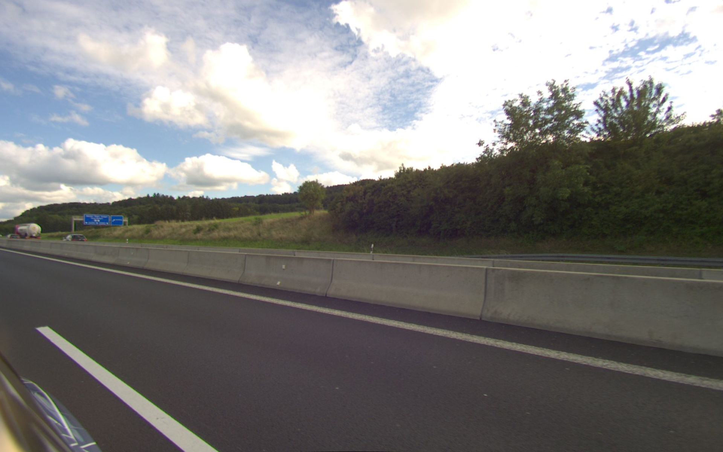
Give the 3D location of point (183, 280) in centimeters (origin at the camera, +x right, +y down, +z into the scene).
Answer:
(-530, 166, 1156)

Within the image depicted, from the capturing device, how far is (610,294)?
16.5 feet

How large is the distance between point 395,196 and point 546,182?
43.1ft

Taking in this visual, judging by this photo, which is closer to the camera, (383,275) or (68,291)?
(383,275)

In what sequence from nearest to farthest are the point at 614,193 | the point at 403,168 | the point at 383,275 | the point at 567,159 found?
the point at 383,275
the point at 614,193
the point at 567,159
the point at 403,168

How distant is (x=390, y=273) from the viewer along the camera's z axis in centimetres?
734

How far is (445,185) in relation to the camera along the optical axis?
28776 millimetres

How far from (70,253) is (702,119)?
38958 mm

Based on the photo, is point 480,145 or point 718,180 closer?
point 718,180

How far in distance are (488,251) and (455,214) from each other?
425 centimetres

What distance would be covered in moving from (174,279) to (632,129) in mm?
26086

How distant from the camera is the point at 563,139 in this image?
23579mm

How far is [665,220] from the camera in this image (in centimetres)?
2003

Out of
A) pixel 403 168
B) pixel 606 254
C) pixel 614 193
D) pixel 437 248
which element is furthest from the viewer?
pixel 403 168

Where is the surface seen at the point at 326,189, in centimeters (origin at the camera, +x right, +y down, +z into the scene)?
(-344, -399, 4410)

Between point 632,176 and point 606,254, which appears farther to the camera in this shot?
point 632,176

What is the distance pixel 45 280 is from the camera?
12190mm

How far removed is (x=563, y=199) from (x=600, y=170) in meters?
2.77

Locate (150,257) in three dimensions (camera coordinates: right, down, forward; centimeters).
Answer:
(-820, 125, 1501)

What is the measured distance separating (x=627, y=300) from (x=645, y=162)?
21.6 m

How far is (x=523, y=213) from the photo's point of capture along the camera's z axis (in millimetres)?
24597

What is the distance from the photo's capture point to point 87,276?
1316 cm

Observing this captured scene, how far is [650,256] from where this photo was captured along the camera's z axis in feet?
55.0
